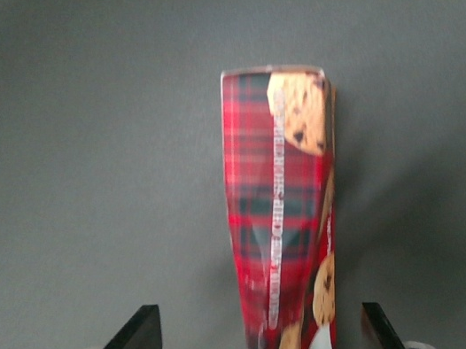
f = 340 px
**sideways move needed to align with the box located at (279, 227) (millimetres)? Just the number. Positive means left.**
-10

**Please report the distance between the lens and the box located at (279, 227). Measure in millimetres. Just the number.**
152

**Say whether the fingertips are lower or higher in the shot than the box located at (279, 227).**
lower

